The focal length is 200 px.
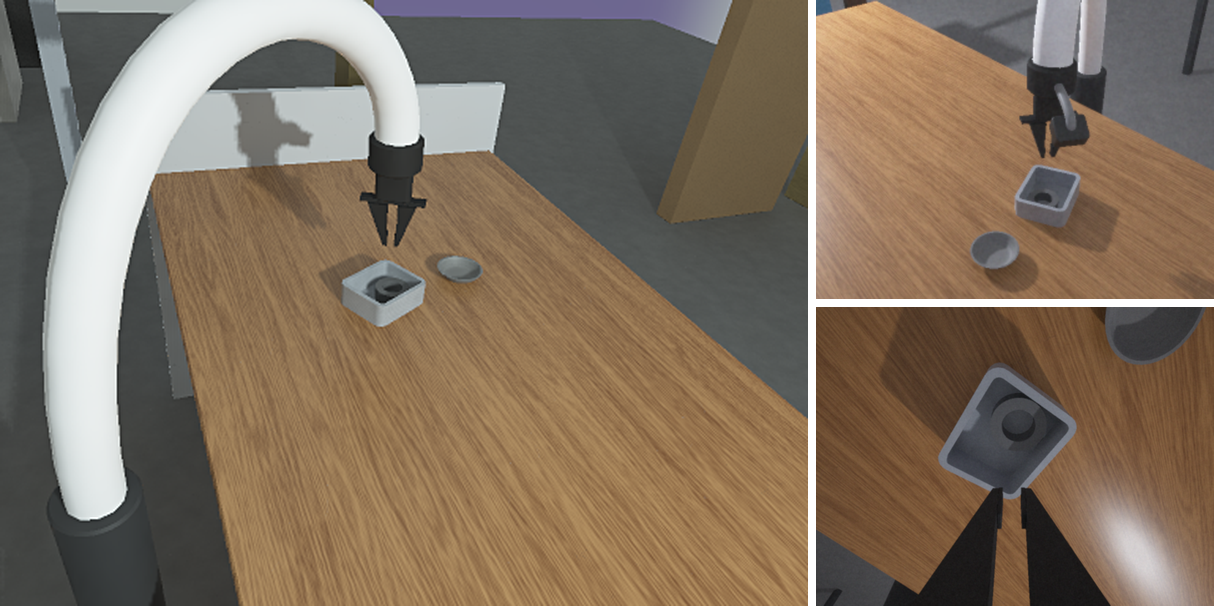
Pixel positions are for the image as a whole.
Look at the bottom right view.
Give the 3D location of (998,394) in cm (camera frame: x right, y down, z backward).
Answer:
(-1.6, -5.9, -19.3)

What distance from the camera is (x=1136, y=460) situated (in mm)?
241

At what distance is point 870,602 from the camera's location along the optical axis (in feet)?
5.005

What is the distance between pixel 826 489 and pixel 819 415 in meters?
0.098

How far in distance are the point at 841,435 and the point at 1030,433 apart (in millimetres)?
196

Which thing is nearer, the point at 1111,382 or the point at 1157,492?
the point at 1111,382

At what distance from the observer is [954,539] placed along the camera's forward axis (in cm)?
29.9

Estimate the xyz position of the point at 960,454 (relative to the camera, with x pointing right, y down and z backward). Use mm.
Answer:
(-58, -2, -214)

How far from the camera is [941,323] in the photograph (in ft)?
0.544

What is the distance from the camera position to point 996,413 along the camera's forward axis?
0.183m

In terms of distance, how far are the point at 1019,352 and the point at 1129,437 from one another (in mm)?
150

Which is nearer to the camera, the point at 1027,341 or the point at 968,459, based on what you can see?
the point at 1027,341

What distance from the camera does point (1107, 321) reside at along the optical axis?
0.506ft

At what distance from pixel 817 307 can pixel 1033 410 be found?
0.188 meters

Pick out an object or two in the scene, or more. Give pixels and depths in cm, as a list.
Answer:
- tray [981,447]: 22.0 cm
- bowl [1149,331]: 17.1 cm

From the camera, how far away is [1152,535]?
0.313m

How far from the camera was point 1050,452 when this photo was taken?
18.9 centimetres
